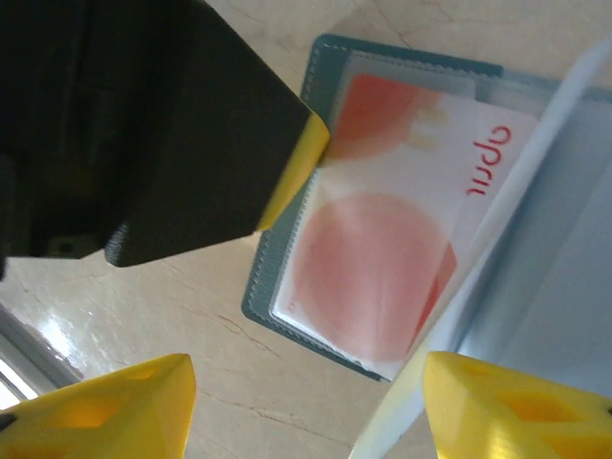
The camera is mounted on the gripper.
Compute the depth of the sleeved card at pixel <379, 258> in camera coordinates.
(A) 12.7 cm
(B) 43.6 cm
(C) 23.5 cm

A

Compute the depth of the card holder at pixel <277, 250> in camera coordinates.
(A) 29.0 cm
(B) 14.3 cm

B

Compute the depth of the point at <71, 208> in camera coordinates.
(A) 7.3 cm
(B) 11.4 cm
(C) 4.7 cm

A

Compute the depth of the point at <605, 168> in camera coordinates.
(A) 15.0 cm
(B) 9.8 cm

B

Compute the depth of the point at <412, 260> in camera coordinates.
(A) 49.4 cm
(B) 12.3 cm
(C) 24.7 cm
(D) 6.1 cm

B

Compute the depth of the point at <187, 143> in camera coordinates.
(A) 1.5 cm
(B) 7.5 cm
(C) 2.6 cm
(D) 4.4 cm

B

